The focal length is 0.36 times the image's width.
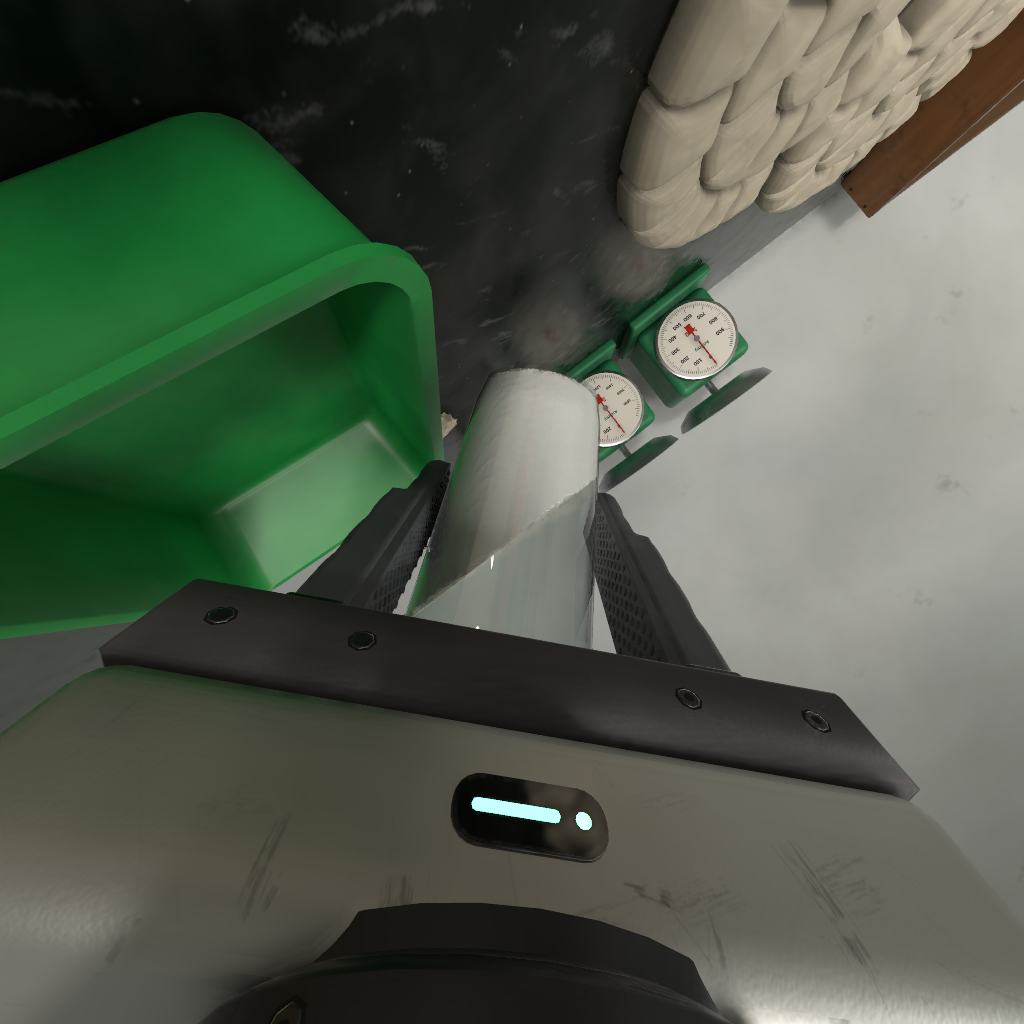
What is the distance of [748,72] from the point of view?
0.729 feet

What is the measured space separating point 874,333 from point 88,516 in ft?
3.731

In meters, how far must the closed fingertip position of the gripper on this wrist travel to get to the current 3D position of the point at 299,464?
0.202

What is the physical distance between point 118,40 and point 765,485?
0.937 meters

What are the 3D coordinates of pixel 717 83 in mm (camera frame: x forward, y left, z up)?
(202, -103, 214)

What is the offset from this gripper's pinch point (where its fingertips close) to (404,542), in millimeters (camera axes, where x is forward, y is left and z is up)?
(-82, 37, -16)

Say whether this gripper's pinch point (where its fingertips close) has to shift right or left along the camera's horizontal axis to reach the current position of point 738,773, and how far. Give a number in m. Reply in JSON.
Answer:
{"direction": "right", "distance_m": 0.030}

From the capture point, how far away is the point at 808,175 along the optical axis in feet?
1.439

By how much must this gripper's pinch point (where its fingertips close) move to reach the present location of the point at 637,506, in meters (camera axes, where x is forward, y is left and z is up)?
(0.630, -0.257, 0.005)

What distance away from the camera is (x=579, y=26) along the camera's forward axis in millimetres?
166

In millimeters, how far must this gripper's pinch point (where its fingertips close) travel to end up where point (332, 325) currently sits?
136

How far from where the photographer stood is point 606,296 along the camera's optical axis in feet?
1.482

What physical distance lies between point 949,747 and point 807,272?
0.968m

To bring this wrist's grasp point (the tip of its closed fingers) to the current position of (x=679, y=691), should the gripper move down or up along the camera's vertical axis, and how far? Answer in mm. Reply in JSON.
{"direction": "down", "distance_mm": 39}

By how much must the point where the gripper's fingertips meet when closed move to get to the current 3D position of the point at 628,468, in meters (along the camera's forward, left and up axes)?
(0.411, -0.175, 0.060)

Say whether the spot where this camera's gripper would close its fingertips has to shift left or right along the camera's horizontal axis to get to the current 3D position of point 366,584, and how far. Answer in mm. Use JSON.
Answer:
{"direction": "left", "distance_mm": 40}

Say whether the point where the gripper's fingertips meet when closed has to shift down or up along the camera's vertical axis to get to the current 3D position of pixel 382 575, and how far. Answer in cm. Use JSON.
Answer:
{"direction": "down", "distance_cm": 2.4}

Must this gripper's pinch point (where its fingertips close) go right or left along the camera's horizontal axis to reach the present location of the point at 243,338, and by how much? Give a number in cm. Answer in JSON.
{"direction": "left", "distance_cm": 6.7}

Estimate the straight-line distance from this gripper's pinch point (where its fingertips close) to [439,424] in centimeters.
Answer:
6.7

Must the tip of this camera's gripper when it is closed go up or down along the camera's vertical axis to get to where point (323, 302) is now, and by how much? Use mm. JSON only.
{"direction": "up", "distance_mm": 95}
